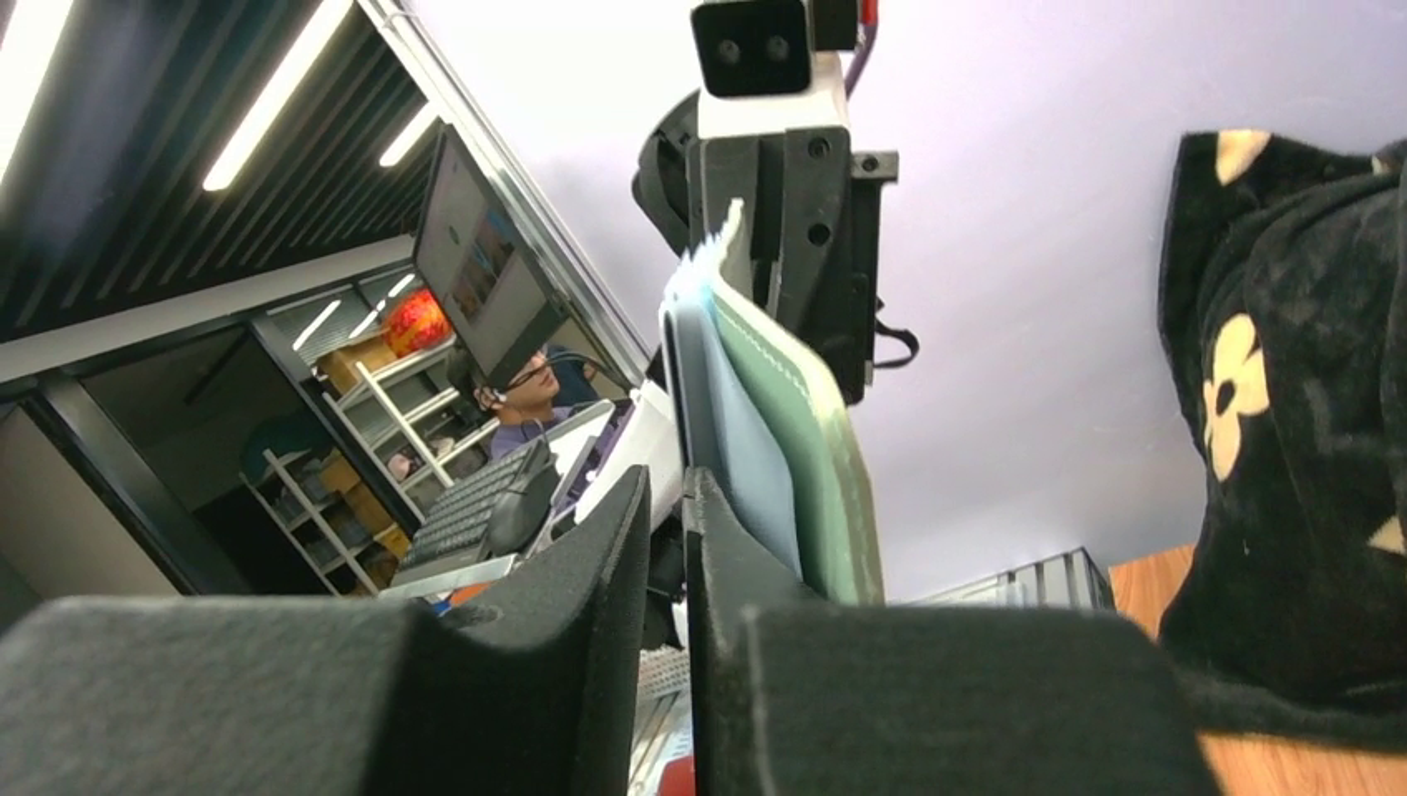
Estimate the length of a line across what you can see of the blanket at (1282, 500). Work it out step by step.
Actual size ≈ 41.4 cm
Edges: (1282, 136), (1282, 728)
Size in pixels = 728 - 136 = 592 px
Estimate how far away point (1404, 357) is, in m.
0.38
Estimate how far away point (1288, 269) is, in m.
0.47
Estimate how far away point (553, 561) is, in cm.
9.4
